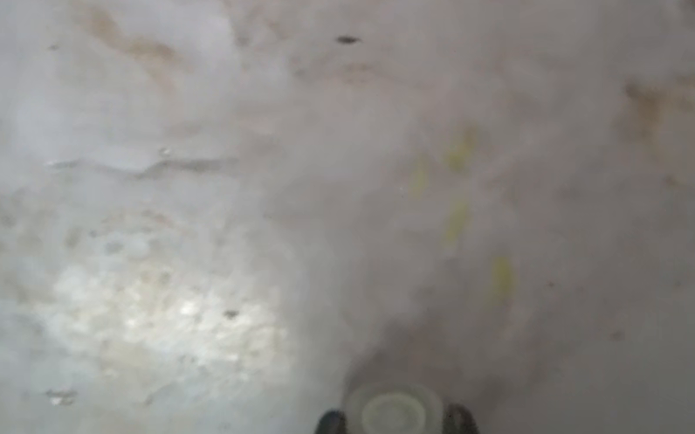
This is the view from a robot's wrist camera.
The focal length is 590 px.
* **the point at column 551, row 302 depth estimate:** 0.09 meters
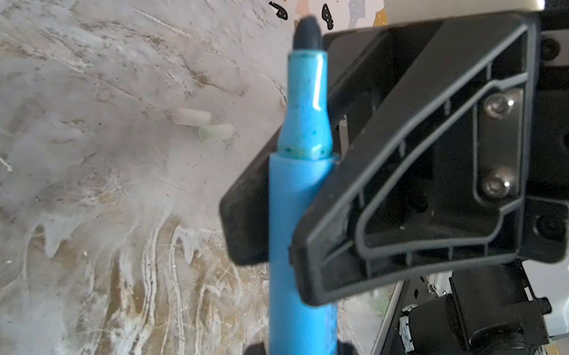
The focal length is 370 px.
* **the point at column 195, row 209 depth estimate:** 0.33 meters
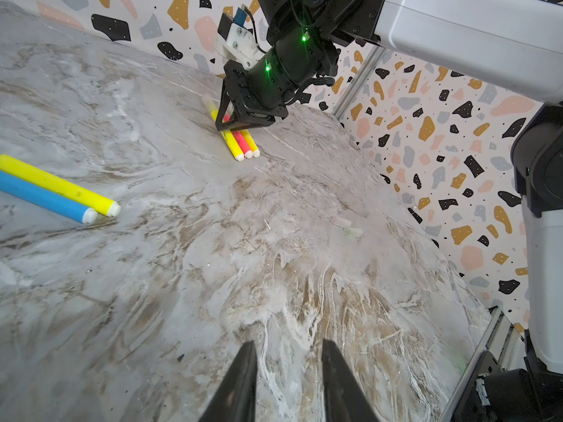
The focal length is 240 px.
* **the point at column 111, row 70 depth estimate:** 0.40 meters
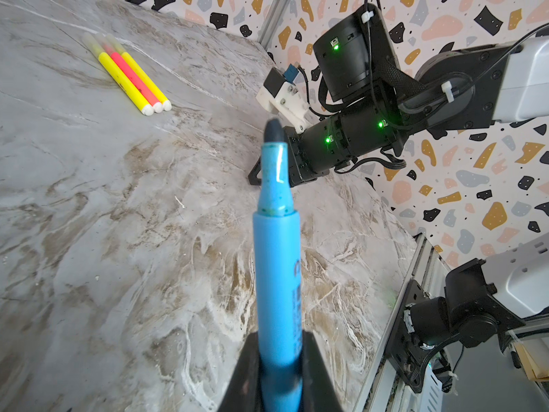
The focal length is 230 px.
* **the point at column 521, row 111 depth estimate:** 0.19 meters
